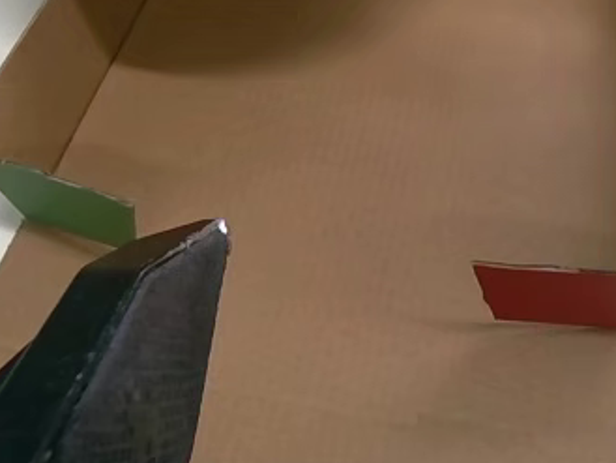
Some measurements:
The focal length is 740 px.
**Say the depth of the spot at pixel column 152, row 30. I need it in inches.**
11.7

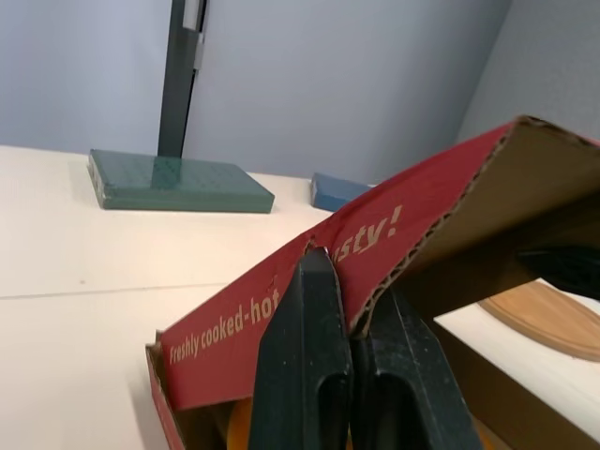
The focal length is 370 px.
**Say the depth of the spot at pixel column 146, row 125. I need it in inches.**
29.0

